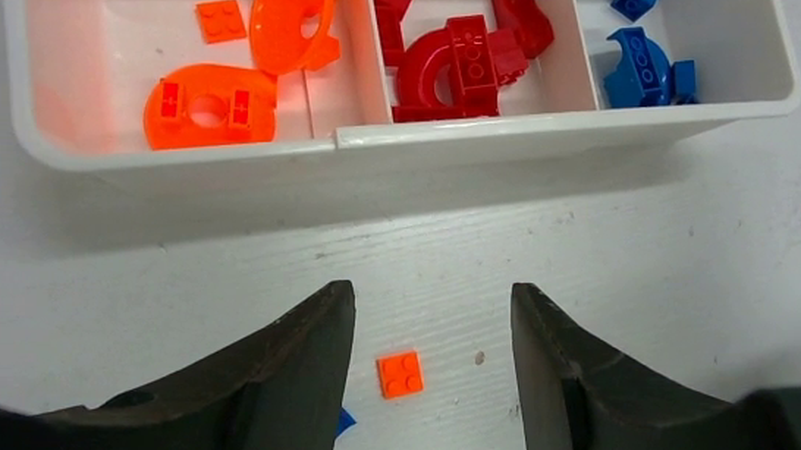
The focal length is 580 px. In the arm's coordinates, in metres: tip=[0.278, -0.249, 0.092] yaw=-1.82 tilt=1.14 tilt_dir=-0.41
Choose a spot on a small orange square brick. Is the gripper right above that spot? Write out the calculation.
Small orange square brick: pixel (401, 374)
Spot straight below the gripper: (380, 319)
Offset right in the image ≈ 0.009 m
Offset up in the image ≈ -0.022 m
Image right, in the arm's axes = (cos(yaw), sin(yaw)) = (cos(-1.82), sin(-1.82)) = (-0.247, -0.969)
Image up, in the arm's axes = (-sin(yaw), cos(yaw)) = (0.969, -0.247)
Move = offset right × image right + offset up × image up = 0.009 × (-0.247, -0.969) + (-0.022) × (0.969, -0.247) = (-0.024, -0.003) m
Target = tip + move = (0.278, -0.249) + (-0.024, -0.003) = (0.254, -0.252) m
Length of the move = √((-0.024)² + (-0.003)²) = 0.024 m
Lined up (within 0.02 m)? 0.024 ≥ 0.02, so no
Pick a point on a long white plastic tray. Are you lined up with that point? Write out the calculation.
Long white plastic tray: pixel (429, 137)
Spot straight below the gripper: (380, 319)
Offset right in the image ≈ 0.003 m
Offset up in the image ≈ 0.053 m
Image right, in the arm's axes = (cos(yaw), sin(yaw)) = (cos(-1.82), sin(-1.82)) = (-0.247, -0.969)
Image up, in the arm's axes = (-sin(yaw), cos(yaw)) = (0.969, -0.247)
Move = offset right × image right + offset up × image up = 0.003 × (-0.247, -0.969) + 0.053 × (0.969, -0.247) = (0.051, -0.016) m
Target = tip + move = (0.278, -0.249) + (0.051, -0.016) = (0.329, -0.265) m
Length of the move = √(0.051² + (-0.016)²) = 0.053 m
Lined up (within 0.02 m)? 0.053 ≥ 0.02, so no
